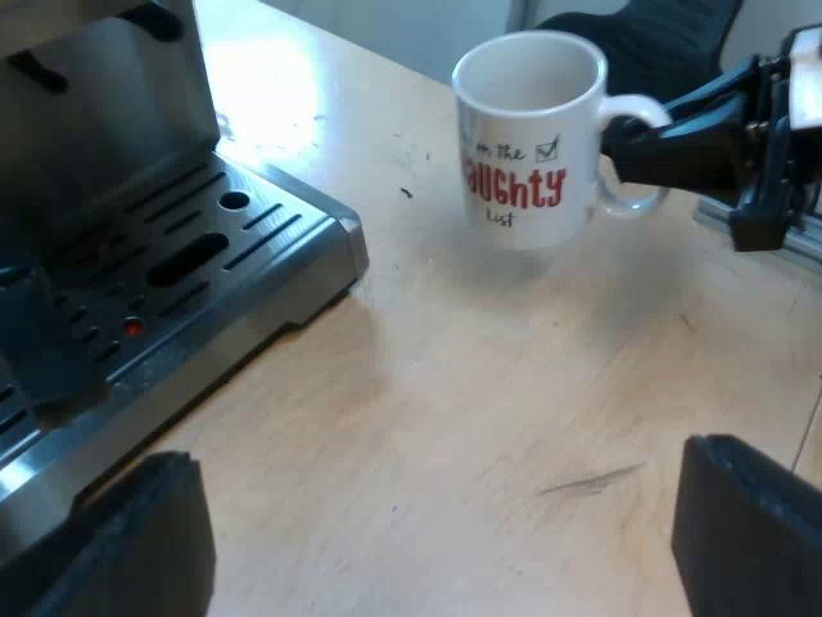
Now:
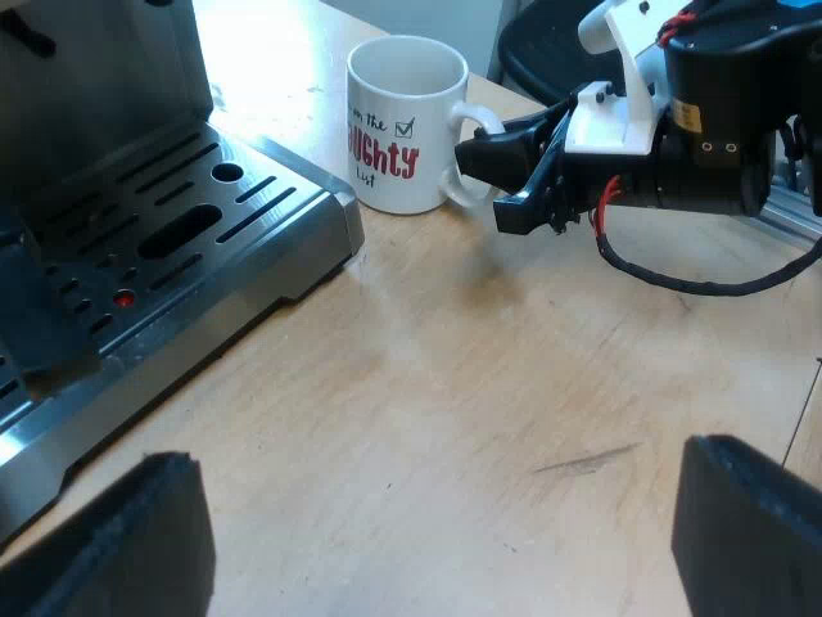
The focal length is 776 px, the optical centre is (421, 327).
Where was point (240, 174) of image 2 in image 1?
[247, 201]
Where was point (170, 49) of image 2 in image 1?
[177, 82]
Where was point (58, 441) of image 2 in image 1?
[67, 468]
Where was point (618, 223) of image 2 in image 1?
[620, 244]
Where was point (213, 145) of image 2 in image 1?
[221, 175]
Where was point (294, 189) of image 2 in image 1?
[300, 216]
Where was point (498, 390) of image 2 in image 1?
[503, 411]
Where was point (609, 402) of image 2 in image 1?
[613, 423]
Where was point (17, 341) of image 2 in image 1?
[26, 372]
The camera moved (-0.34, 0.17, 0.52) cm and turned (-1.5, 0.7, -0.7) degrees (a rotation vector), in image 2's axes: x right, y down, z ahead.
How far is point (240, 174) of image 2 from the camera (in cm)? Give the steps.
Same point in image 1: (247, 201)
Lens distortion: small
Without the rotation = (247, 201) rotated by (1.5, -0.7, 0.7) degrees = (238, 177)
Disparity in y = 177 − 174 = 3 px, too small to triangulate
Depth ≈ 48.1 cm
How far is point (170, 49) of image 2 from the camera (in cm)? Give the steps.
Same point in image 1: (177, 82)
Lens distortion: small
Without the rotation = (177, 82) rotated by (1.5, -0.7, 0.7) degrees = (168, 55)
Disparity in y = 55 − 49 = 6 px, too small to triangulate
Depth ≈ 46.4 cm
